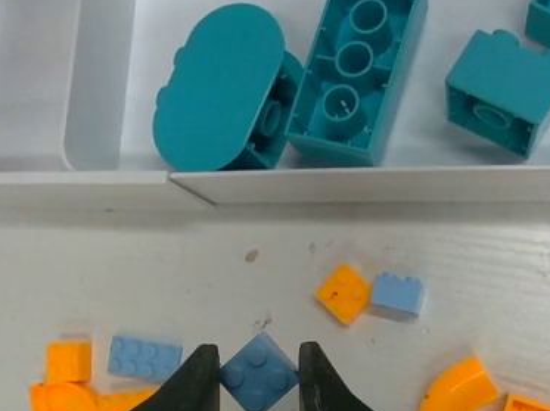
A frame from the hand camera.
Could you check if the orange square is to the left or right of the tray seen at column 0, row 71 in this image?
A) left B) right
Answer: B
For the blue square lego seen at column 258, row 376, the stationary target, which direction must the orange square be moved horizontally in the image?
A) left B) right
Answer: A
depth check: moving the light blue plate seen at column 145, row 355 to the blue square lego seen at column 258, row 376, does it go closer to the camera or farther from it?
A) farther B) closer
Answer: B
